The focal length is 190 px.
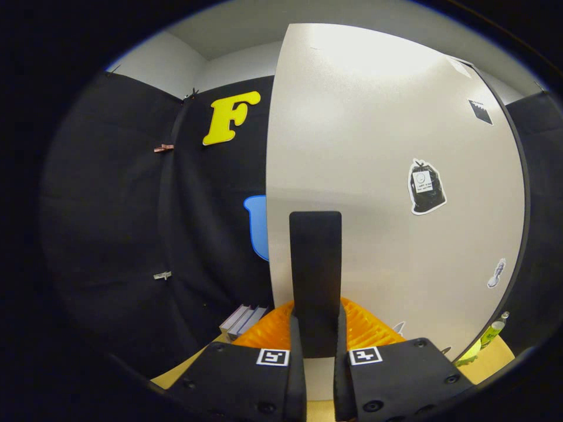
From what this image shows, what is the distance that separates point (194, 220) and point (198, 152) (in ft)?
1.250

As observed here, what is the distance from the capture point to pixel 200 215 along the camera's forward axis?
0.864m

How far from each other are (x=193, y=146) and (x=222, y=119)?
0.684 ft

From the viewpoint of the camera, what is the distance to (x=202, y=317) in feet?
2.830

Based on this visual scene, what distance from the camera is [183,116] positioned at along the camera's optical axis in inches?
34.55

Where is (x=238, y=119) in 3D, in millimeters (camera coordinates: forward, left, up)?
(782, 219, 476)

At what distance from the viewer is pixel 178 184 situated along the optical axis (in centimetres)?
89.0

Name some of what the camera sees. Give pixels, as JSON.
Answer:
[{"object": "dark upright handle", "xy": [315, 275]}, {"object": "pale shoe cabinet door", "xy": [385, 135]}]

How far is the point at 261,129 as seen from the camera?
75.8 centimetres

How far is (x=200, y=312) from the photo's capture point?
0.871 m

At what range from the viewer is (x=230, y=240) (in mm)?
836

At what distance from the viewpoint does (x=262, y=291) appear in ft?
2.604

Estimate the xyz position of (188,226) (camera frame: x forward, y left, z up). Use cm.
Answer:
(88.9, 47.3, -8.2)

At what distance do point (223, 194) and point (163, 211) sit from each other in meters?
0.386

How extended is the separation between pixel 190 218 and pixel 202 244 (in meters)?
0.154
